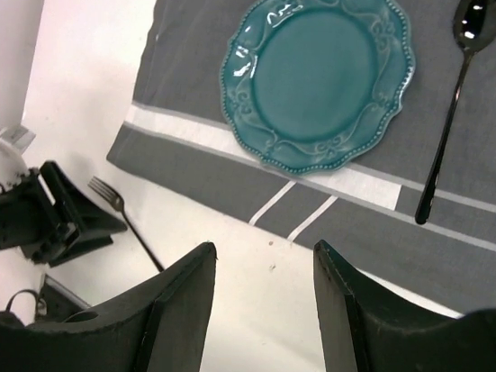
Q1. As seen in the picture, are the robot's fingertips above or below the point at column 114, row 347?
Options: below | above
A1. above

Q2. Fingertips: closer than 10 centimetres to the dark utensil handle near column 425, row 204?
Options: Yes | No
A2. No

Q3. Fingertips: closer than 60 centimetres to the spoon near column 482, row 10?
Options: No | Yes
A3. Yes

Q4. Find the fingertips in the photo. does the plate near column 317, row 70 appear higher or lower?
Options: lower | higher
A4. higher

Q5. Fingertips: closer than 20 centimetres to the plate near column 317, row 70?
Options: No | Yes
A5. No

